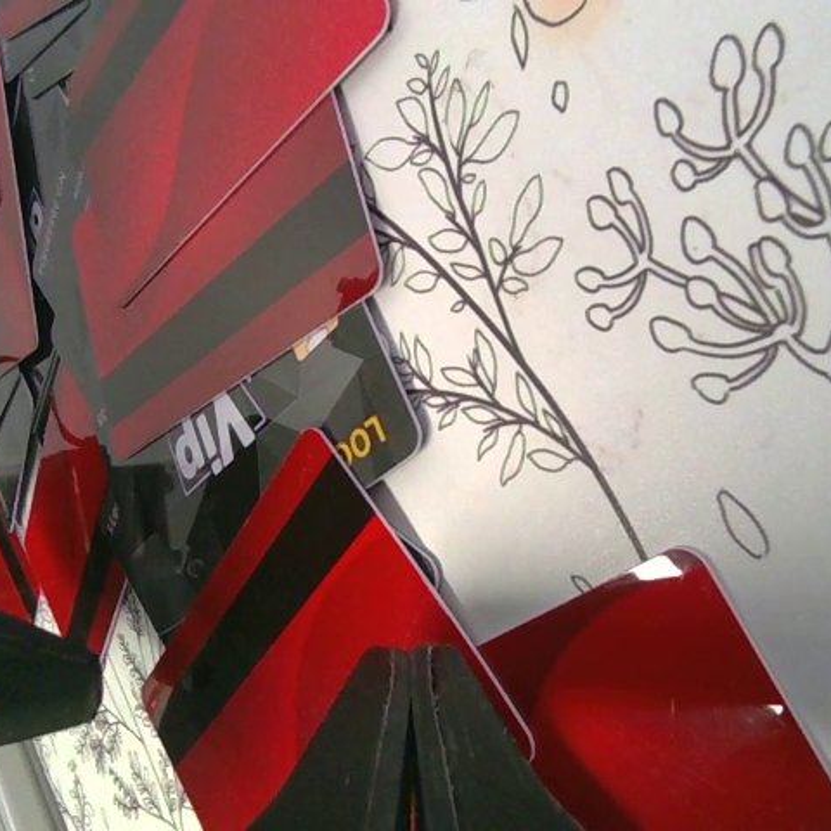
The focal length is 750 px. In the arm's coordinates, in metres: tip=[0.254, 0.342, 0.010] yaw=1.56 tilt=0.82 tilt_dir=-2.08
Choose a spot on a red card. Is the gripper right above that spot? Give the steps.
Red card: at (315, 592)
Spot straight below the gripper: (444, 676)
Gap right in the picture ≈ -0.025 m
Gap up in the picture ≈ 0.007 m
Picture right, in the arm's axes = (cos(yaw), sin(yaw)) = (cos(1.56), sin(1.56)) = (0.011, 1.000)
Picture up, in the arm's axes = (-sin(yaw), cos(yaw)) = (-1.000, 0.011)
Move = gap right × picture right + gap up × picture up = -0.025 × (0.011, 1.000) + 0.007 × (-1.000, 0.011) = (-0.007, -0.025) m
Target = tip + move = (0.254, 0.342) + (-0.007, -0.025) = (0.247, 0.317) m
Length of the move = √((-0.007)² + (-0.025)²) = 0.026 m
Lined up (within 0.02 m)? 0.026 ≥ 0.02, so no
